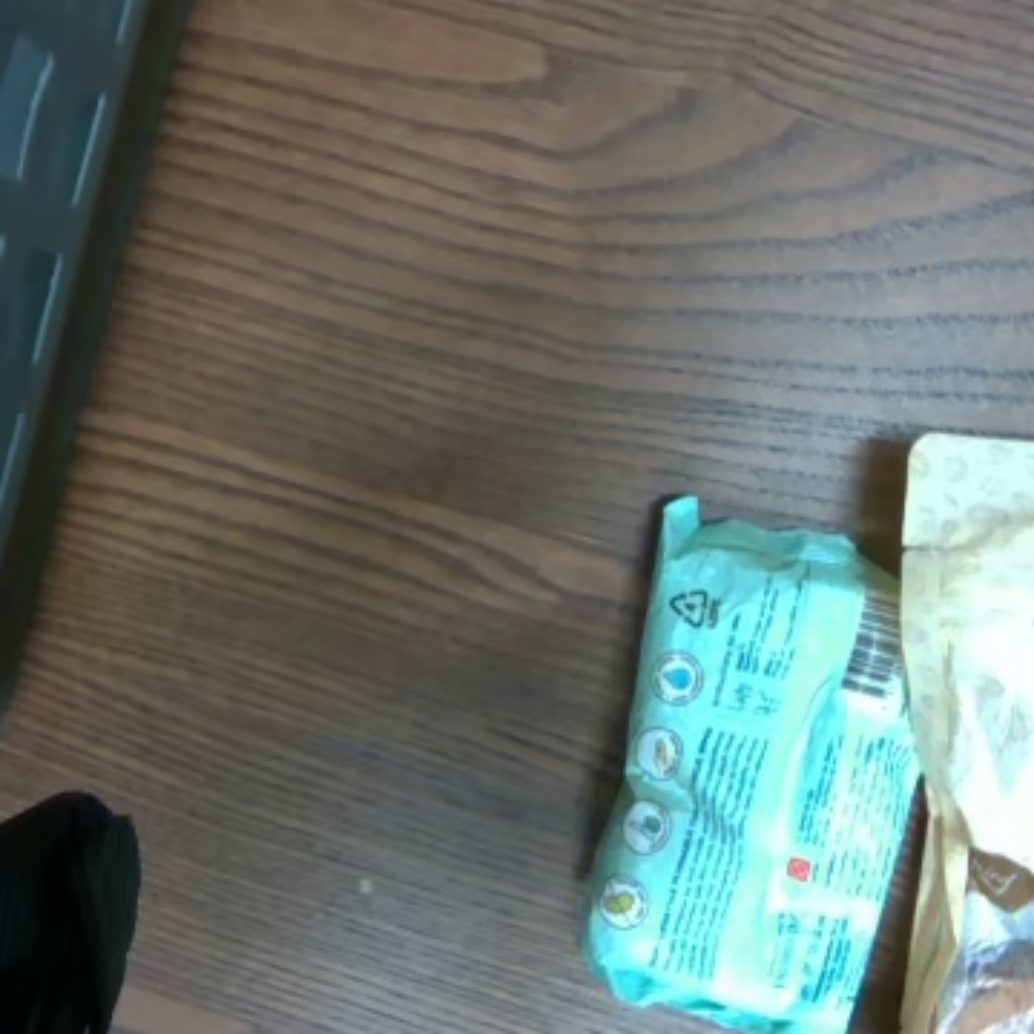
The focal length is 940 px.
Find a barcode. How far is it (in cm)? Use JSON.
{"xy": [874, 670], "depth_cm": 22.7}
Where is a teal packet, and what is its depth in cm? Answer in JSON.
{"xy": [753, 837], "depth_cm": 22.6}
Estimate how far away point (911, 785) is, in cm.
22.7
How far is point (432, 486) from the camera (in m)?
0.252
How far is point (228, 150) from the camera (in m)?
0.247
